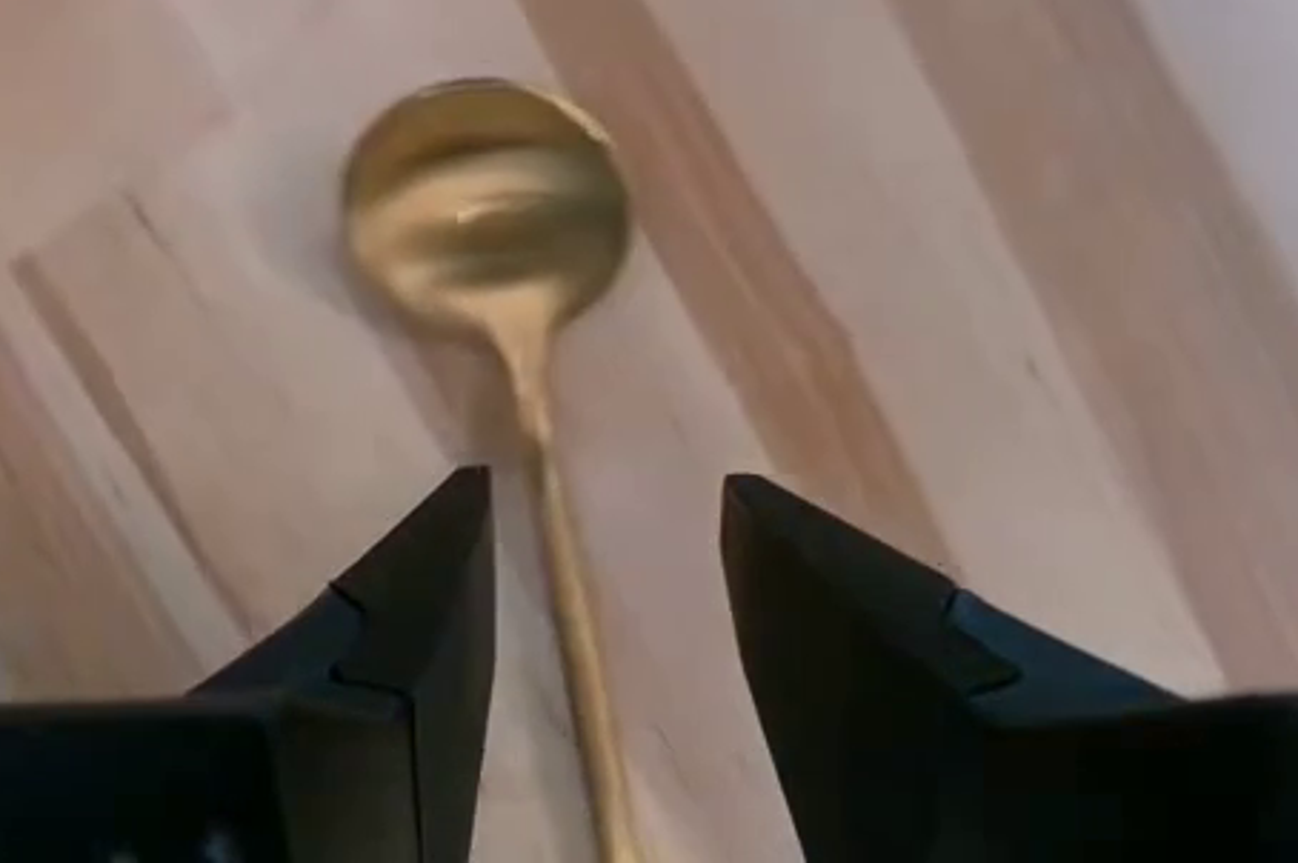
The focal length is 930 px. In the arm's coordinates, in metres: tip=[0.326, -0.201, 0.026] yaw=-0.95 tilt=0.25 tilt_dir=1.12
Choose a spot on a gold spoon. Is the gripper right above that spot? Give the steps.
Gold spoon: pixel (501, 235)
Where the gripper would land: (638, 439)
Gap right in the picture ≈ -0.020 m
Gap up in the picture ≈ 0.030 m
Picture right, in the arm's axes = (cos(yaw), sin(yaw)) = (cos(-0.95), sin(-0.95)) = (0.582, -0.813)
Picture up, in the arm's axes = (-sin(yaw), cos(yaw)) = (0.813, 0.582)
Move = gap right × picture right + gap up × picture up = -0.020 × (0.582, -0.813) + 0.030 × (0.813, 0.582) = (0.013, 0.034) m
Target = tip + move = (0.326, -0.201) + (0.013, 0.034) = (0.339, -0.167) m
Length of the move = √(0.013² + 0.034²) = 0.036 m
Lined up (within 0.02 m)? 0.036 ≥ 0.02, so no
